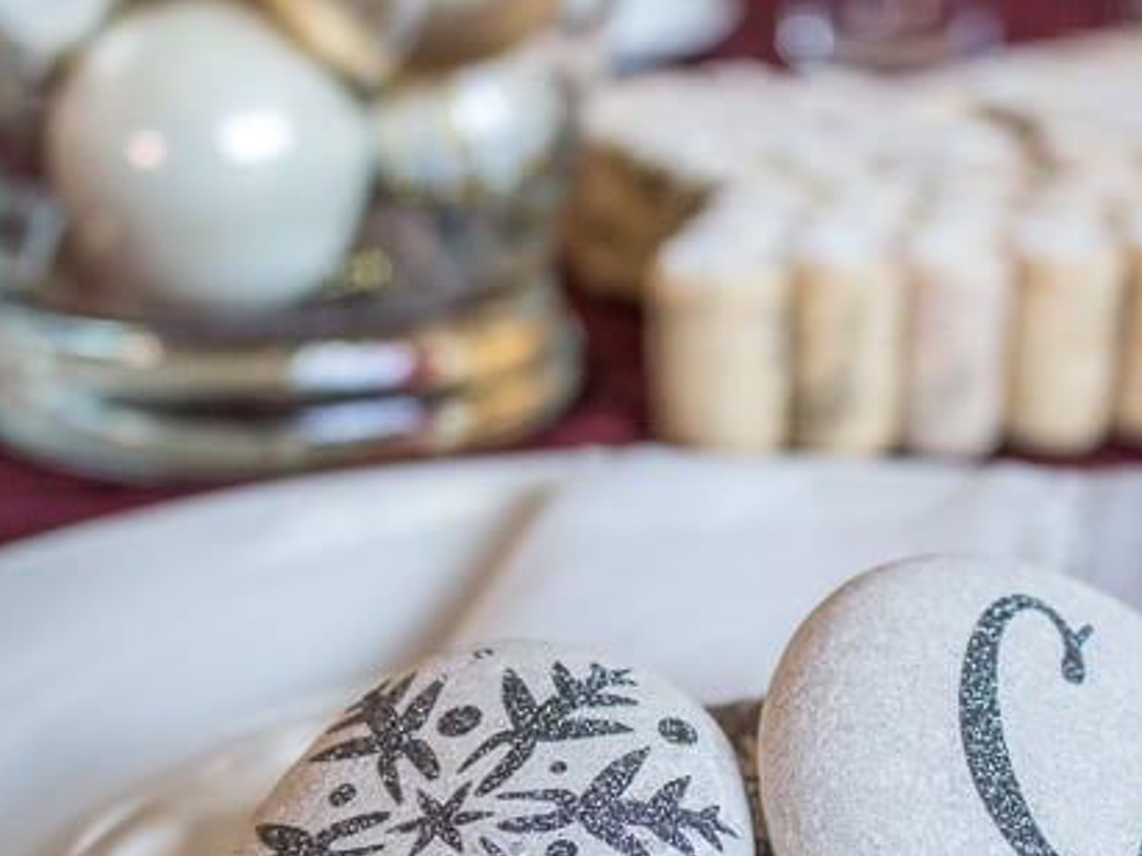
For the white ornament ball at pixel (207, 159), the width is 5.6 centimetres.
